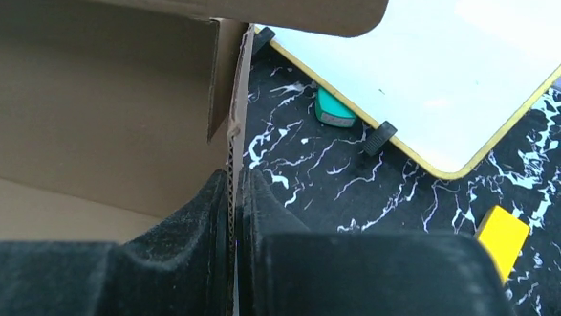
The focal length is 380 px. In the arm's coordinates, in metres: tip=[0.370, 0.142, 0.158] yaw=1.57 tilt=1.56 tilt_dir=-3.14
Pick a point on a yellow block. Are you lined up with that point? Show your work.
Yellow block: pixel (502, 234)
Where the gripper would land, going straight down: (224, 288)
Offset right in the image ≈ 0.212 m
Offset up in the image ≈ 0.038 m
Image right, in the arm's axes = (cos(yaw), sin(yaw)) = (cos(1.57), sin(1.57)) = (0.001, 1.000)
Image up, in the arm's axes = (-sin(yaw), cos(yaw)) = (-1.000, 0.001)
Move = offset right × image right + offset up × image up = 0.212 × (0.001, 1.000) + 0.038 × (-1.000, 0.001) = (-0.038, 0.212) m
New position = tip + move = (0.370, 0.142) + (-0.038, 0.212) = (0.332, 0.354) m
Distance to move = √((-0.038)² + 0.212²) = 0.215 m
Lined up (within 0.02 m)? 0.215 ≥ 0.02, so no
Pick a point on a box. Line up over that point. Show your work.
Box: pixel (98, 97)
Where the gripper would land, going straight down: (224, 288)
Offset right in the image ≈ -0.071 m
Offset up in the image ≈ 0.059 m
Image right, in the arm's axes = (cos(yaw), sin(yaw)) = (cos(1.57), sin(1.57)) = (0.001, 1.000)
Image up, in the arm's axes = (-sin(yaw), cos(yaw)) = (-1.000, 0.001)
Move = offset right × image right + offset up × image up = -0.071 × (0.001, 1.000) + 0.059 × (-1.000, 0.001) = (-0.059, -0.071) m
New position = tip + move = (0.370, 0.142) + (-0.059, -0.071) = (0.311, 0.071) m
Distance to move = √((-0.059)² + (-0.071)²) = 0.092 m
Lined up to begin with (within 0.02 m)? 0.092 ≥ 0.02, so no
